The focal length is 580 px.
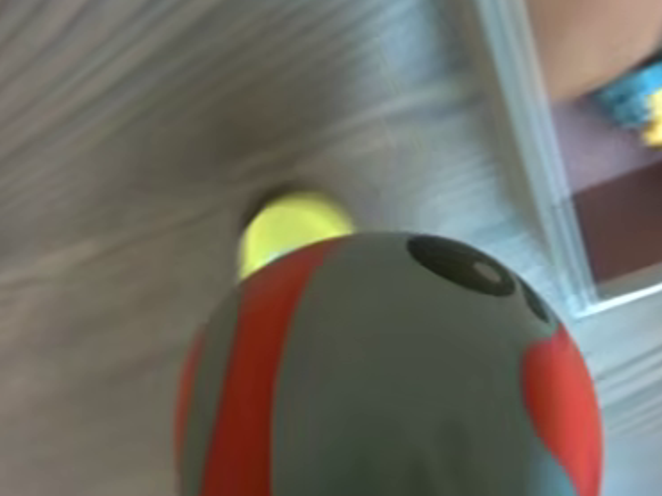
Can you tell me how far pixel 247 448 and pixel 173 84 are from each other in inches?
8.33

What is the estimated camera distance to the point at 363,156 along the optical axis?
0.259 meters

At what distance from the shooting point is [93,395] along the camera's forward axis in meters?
0.315

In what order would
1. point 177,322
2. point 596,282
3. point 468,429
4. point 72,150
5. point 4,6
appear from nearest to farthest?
point 468,429 → point 596,282 → point 4,6 → point 72,150 → point 177,322

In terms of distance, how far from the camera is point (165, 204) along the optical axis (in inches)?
10.66

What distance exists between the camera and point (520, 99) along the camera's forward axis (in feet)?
0.521

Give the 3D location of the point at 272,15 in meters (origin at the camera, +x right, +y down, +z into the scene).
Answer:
(-0.023, -0.094, 0.237)

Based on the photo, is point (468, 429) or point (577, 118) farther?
point (577, 118)

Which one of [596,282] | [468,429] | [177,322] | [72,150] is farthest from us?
[177,322]

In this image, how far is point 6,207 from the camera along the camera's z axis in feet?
0.899

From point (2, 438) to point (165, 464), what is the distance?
86 mm

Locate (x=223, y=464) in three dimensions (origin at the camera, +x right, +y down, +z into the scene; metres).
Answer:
(-0.012, 0.025, 0.067)

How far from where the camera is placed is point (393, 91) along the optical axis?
24.7cm

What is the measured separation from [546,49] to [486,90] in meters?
0.075

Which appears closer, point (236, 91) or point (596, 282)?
point (596, 282)

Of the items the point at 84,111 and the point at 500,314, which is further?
the point at 84,111

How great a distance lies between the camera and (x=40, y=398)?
1.037ft

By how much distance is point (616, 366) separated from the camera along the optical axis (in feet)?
0.985

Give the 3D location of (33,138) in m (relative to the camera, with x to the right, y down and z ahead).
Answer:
(-0.128, -0.047, 0.261)

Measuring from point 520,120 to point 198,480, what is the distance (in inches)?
5.23

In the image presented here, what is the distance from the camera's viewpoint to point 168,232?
276 mm

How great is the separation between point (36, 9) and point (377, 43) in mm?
136

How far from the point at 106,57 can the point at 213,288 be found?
0.112 meters
